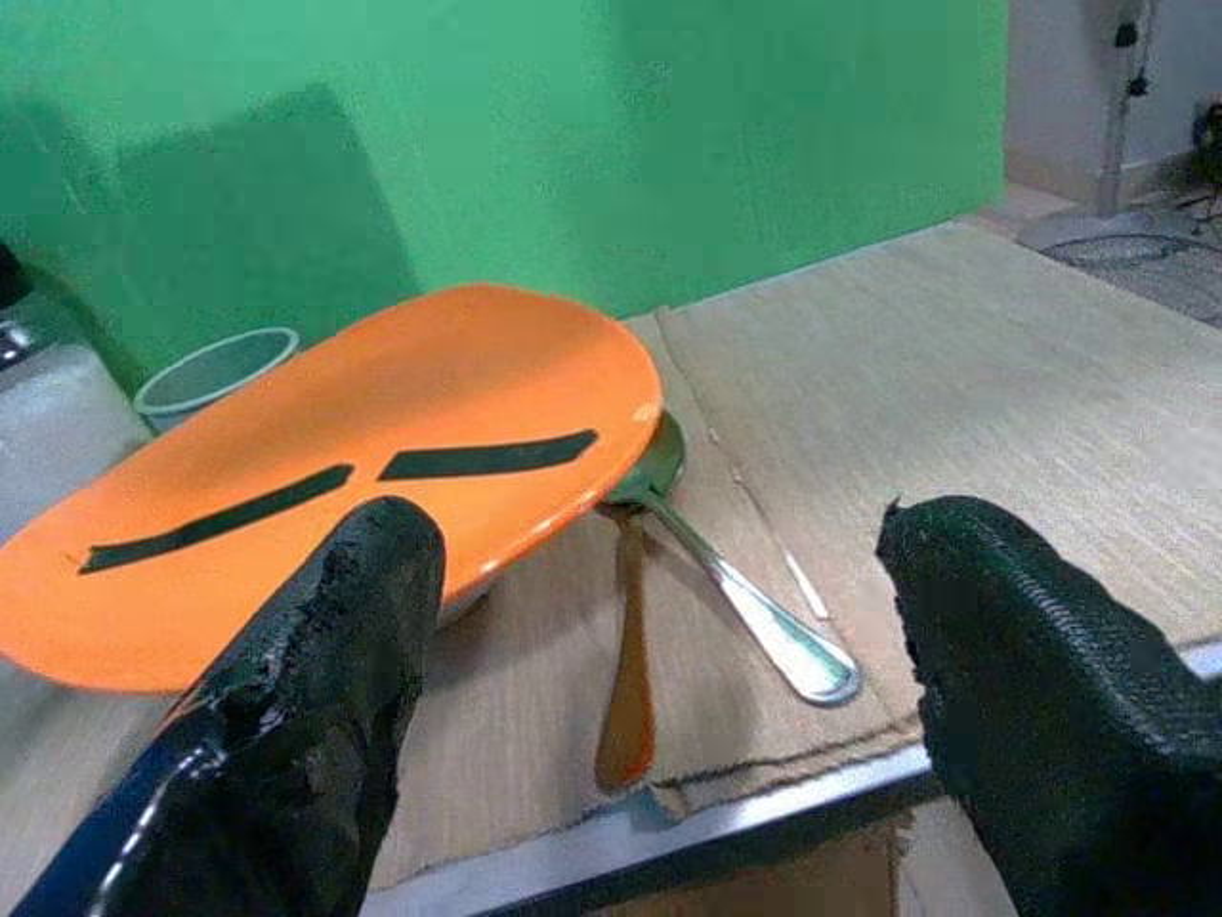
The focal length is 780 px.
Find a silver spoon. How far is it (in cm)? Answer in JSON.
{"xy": [825, 677], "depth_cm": 23.9}
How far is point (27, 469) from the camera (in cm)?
39.7
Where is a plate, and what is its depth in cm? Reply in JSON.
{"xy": [499, 405], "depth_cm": 28.9}
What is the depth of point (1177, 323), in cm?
35.0
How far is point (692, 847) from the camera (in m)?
0.211
